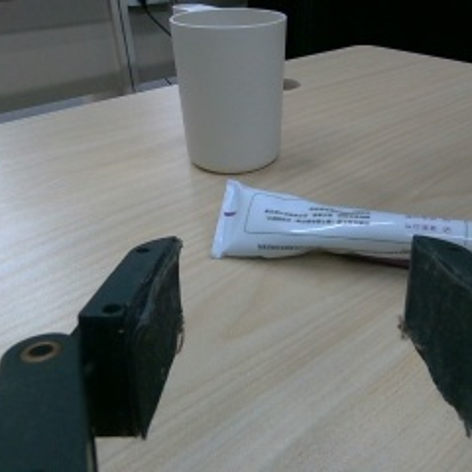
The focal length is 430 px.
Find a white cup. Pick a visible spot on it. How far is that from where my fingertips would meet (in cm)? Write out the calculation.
Where the fingertips would meet: pixel (300, 260), depth ~ 11.2 cm
White cup: pixel (229, 40), depth ~ 24.6 cm
Forward = object depth - fingertip depth = 24.6 - 11.2 = 13.4 cm
Right of the fingertips ~ -2.8 cm
Down from the fingertips ~ -12.0 cm
Straight-line distance = sqrt(forward**2 + right**2 + down**2) = sqrt(13.4**2 + (-2.8)**2 + (-12.0)**2) = 18.2 cm
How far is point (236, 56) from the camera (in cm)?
25.2
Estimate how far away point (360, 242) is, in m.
0.201
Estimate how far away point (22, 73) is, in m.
1.355
